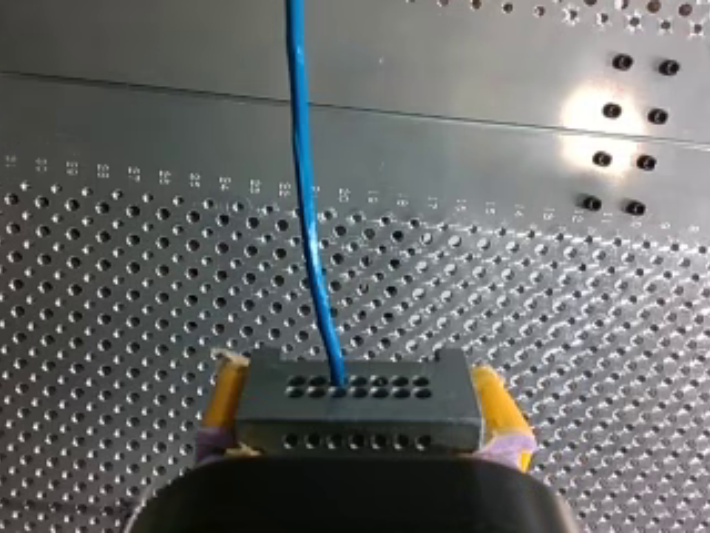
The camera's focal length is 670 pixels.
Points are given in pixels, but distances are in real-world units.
| point (165, 252) ↔ point (336, 263) distance | 11.8 cm. |
| camera range to point (165, 252) | 45.9 cm. |
| point (682, 511) or point (216, 138) farther away | Point (682, 511). |
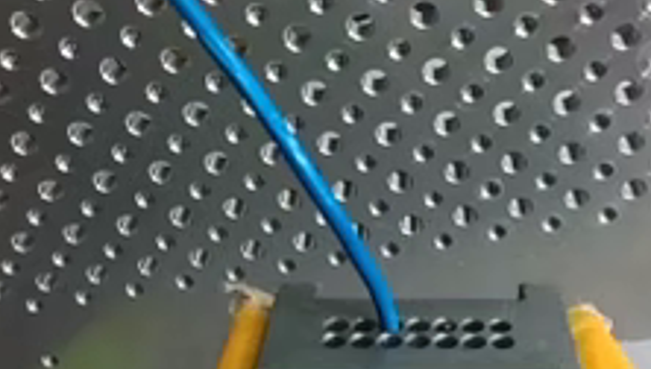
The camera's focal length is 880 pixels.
| point (130, 294) ↔ point (605, 83) distance | 19.4 cm. |
| camera range to point (247, 147) | 30.3 cm. |
| point (631, 54) or point (464, 229) farther away | Point (464, 229). |
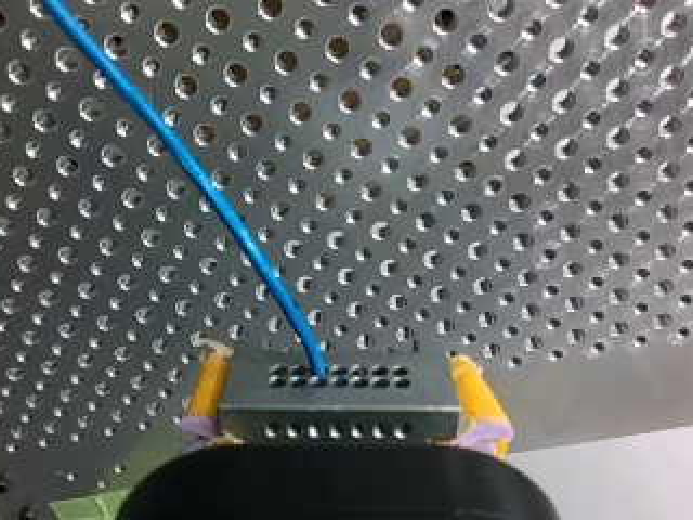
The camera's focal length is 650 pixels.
| point (159, 250) ↔ point (527, 443) distance | 22.3 cm. |
| camera range to point (55, 367) | 33.3 cm. |
| point (92, 219) or point (527, 443) farther away | Point (527, 443). |
